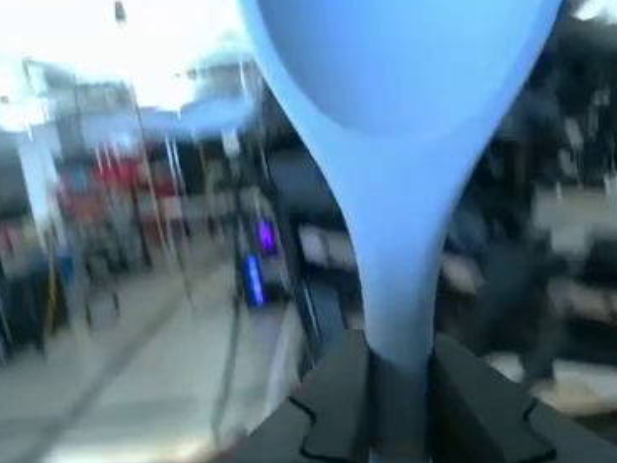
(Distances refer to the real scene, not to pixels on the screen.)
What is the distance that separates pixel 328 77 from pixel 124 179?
501.6 cm

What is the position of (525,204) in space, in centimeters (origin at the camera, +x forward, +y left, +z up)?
(25.2, -10.4, 1.3)

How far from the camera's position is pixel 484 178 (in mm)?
258

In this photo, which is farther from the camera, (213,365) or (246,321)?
(246,321)

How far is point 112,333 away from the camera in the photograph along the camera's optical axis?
4.258 meters

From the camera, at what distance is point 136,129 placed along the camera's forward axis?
4.794 meters

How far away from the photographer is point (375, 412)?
93mm

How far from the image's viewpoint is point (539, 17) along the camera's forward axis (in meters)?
0.089

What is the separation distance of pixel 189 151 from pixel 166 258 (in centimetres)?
97.5

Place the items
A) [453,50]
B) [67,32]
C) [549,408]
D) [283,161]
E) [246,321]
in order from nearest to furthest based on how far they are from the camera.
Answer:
1. [549,408]
2. [453,50]
3. [283,161]
4. [246,321]
5. [67,32]

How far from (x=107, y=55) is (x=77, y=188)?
1.123 m

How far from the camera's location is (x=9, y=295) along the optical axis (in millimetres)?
4108

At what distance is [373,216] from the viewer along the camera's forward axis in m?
0.093

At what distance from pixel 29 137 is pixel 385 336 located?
505.4cm

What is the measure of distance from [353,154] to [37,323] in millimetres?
4748

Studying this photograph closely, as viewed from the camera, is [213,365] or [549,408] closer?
[549,408]

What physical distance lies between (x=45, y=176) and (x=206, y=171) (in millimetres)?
1298

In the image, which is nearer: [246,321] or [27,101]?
[246,321]

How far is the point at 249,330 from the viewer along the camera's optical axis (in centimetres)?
393.4

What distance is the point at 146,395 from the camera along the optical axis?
10.175ft

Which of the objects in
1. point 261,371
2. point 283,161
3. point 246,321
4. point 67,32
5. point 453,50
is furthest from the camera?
point 67,32

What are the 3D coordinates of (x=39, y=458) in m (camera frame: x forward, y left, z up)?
(2.588, 1.272, -1.080)

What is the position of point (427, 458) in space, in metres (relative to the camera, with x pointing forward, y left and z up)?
(0.094, -0.021, -0.041)
